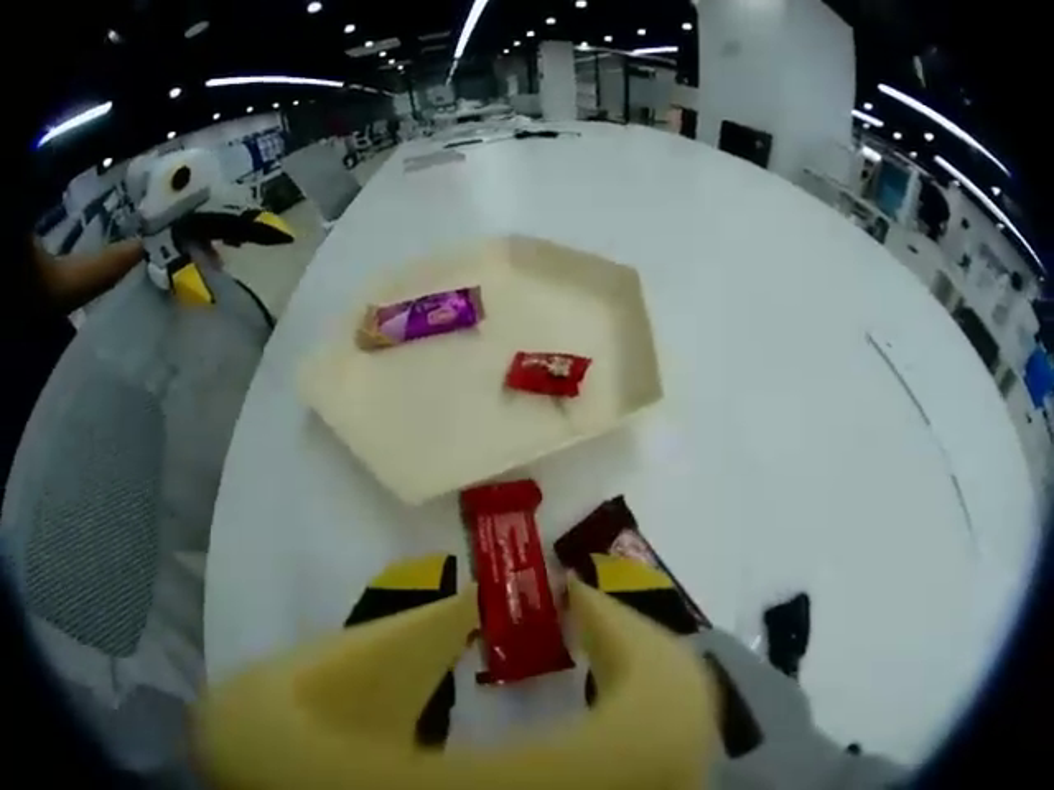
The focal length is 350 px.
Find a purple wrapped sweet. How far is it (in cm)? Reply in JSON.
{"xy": [422, 315], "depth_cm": 21.6}
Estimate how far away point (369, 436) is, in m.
0.180
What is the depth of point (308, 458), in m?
0.178
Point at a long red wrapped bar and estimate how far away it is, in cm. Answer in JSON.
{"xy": [514, 580], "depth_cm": 12.0}
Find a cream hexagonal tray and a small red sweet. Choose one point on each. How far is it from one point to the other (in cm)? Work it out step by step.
Cream hexagonal tray: pixel (371, 418), depth ≈ 18.7 cm
Small red sweet: pixel (549, 374), depth ≈ 18.1 cm
Gap across the image ≈ 10.4 cm
Depth gap = 18.7 - 18.1 = 0.6 cm
Distance = sqrt(gap across the image^2 + depth gap^2) = sqrt(10.4^2 + 0.6^2) = 10.4 cm
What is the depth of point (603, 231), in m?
0.326
